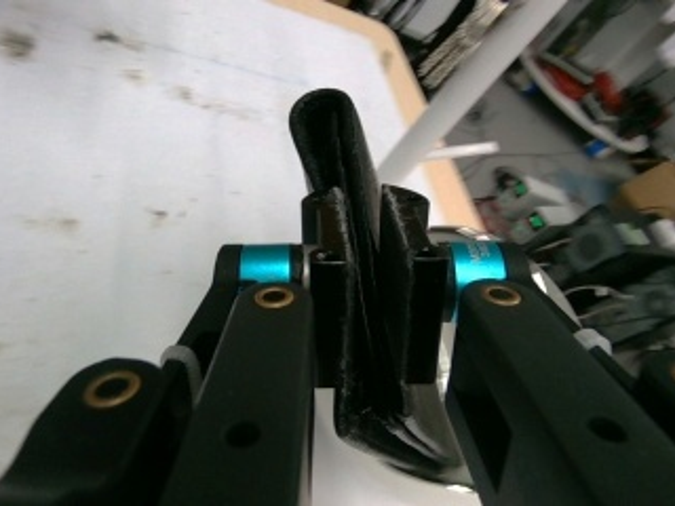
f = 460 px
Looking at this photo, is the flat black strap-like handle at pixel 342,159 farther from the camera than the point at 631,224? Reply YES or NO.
NO
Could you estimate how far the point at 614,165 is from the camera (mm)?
Maybe 2713 millimetres.
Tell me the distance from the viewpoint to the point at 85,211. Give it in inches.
10.1 inches or so.
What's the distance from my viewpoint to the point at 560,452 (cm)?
4.7 centimetres from the camera.
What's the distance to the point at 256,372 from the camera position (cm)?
That's 5.9 centimetres.
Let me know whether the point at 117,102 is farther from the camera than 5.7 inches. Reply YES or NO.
YES
